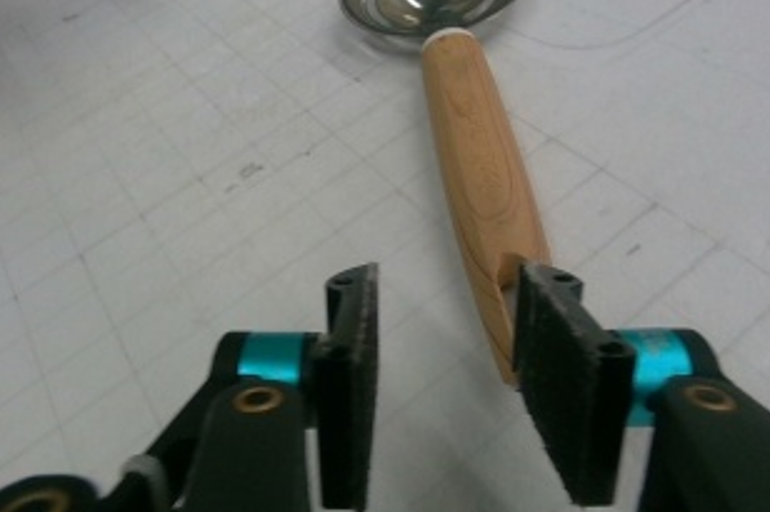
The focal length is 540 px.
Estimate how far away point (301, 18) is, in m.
0.239
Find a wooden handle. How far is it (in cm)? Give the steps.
Position in the image: (483, 168)
Edge pixels: (452, 214), (532, 192)
Apparent span = √((532 - 452)² + (214 - 192)²) = 83 px
Actual span ≈ 2.2 cm
Distance = focal length · actual span / apparent span = 540 · 2.2 / 83 = 14.3 cm
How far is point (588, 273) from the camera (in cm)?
14.0
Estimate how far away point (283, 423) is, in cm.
6.5
